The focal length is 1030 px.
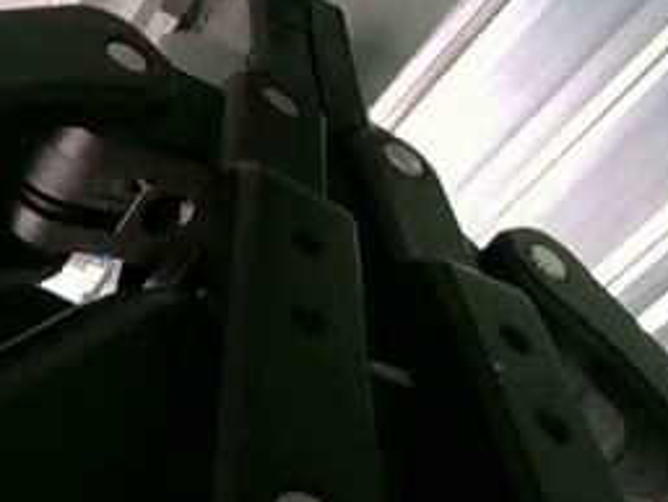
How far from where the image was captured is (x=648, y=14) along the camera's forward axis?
24.0 centimetres

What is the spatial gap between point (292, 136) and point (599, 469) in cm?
5.0

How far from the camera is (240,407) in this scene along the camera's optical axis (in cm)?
7.6

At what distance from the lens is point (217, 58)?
13.5cm

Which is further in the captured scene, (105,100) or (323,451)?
(105,100)

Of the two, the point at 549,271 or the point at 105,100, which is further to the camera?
the point at 549,271

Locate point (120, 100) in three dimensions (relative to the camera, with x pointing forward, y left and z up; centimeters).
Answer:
(10.6, 2.2, 1.6)

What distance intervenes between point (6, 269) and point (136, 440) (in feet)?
0.13

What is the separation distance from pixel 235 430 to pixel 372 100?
179mm

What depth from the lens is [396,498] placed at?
8.7 cm

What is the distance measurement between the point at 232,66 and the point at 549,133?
0.464ft

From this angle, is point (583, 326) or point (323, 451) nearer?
point (323, 451)

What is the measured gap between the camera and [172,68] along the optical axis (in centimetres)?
11.9

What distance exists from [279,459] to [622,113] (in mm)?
202

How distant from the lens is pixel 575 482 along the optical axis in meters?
0.09

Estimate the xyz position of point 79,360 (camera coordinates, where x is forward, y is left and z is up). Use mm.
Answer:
(80, 20, -8)

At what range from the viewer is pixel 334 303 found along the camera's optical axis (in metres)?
0.09

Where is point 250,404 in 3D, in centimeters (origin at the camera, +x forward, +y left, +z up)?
(7.7, 0.6, -1.1)

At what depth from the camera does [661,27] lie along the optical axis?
0.24m

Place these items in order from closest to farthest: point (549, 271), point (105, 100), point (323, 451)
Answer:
point (323, 451), point (105, 100), point (549, 271)

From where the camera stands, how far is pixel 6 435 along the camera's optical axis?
2.80 inches

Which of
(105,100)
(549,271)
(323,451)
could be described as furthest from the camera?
(549,271)
